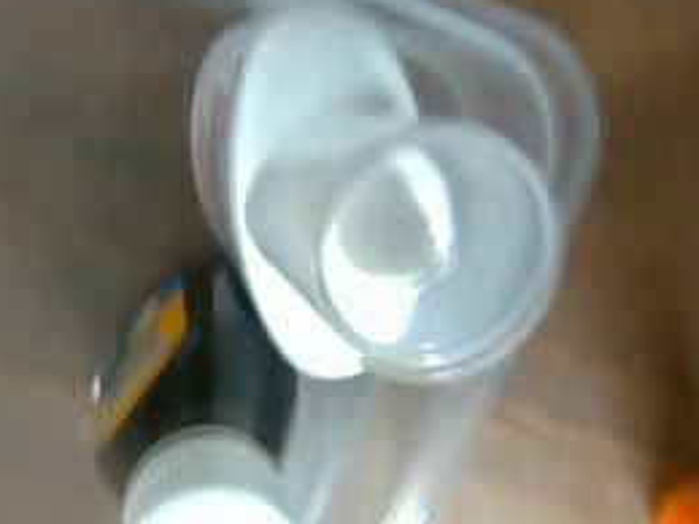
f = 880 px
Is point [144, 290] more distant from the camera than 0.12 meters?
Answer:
yes
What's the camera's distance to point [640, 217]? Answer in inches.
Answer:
Looks like 10.5 inches.
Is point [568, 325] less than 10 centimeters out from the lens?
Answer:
no
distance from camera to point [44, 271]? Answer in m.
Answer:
0.236 meters or so.
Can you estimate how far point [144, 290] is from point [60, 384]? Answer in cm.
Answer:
Somewhere around 3.8 centimeters.
